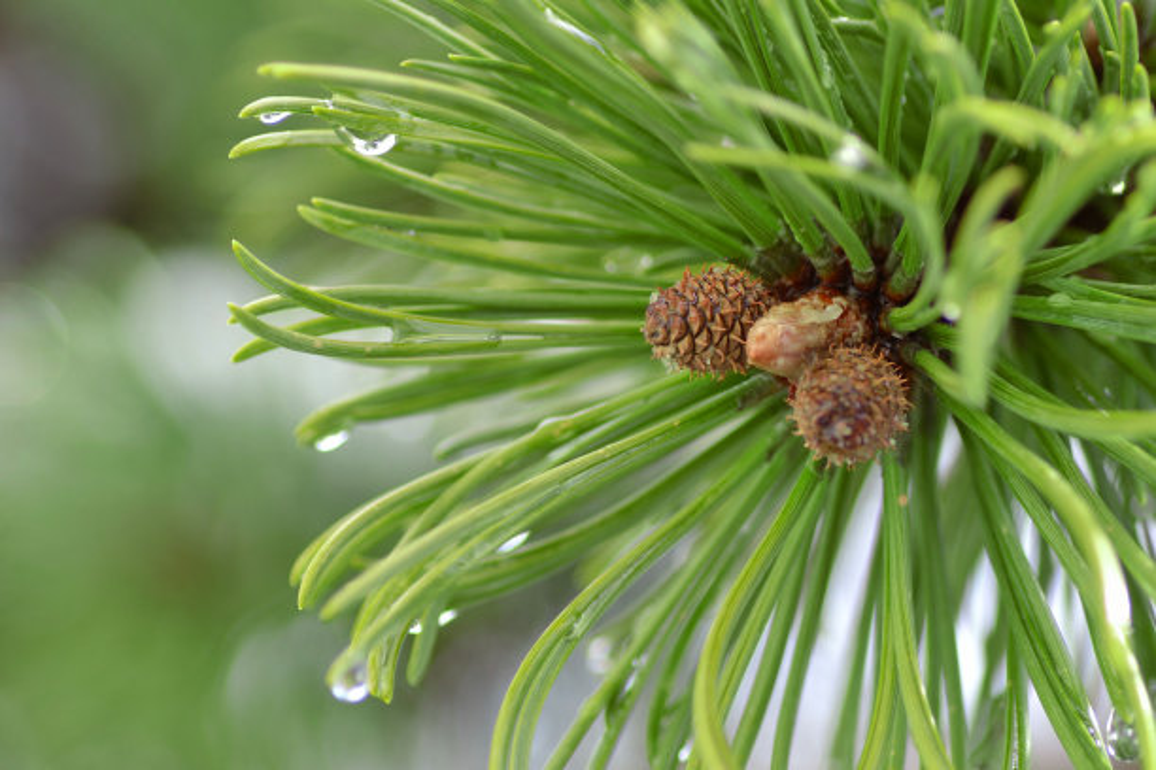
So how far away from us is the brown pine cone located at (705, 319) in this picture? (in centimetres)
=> 11.0
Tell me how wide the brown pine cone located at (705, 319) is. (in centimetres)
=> 0.8
